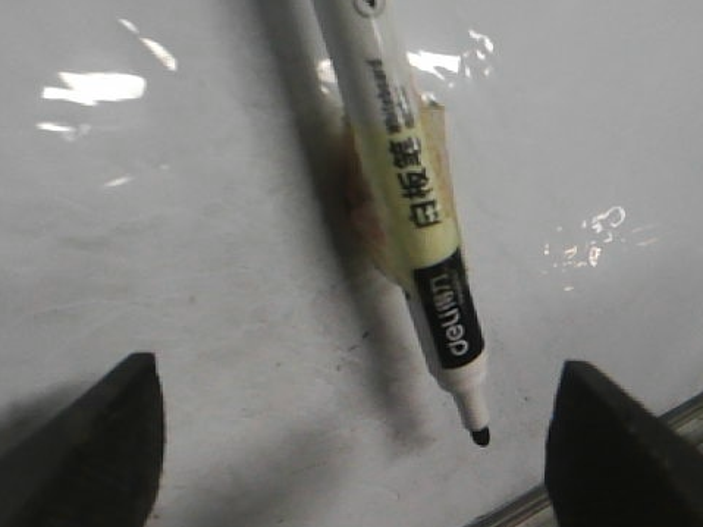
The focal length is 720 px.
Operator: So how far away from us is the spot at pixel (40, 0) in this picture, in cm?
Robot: 12.3 cm
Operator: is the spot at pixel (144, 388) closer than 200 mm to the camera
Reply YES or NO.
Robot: YES
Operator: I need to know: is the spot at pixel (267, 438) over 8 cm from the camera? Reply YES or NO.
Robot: YES
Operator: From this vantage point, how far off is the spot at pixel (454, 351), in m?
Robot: 0.167 m
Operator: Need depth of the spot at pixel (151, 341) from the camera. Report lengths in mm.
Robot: 152 mm
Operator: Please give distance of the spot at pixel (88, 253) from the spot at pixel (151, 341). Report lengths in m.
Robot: 0.024 m
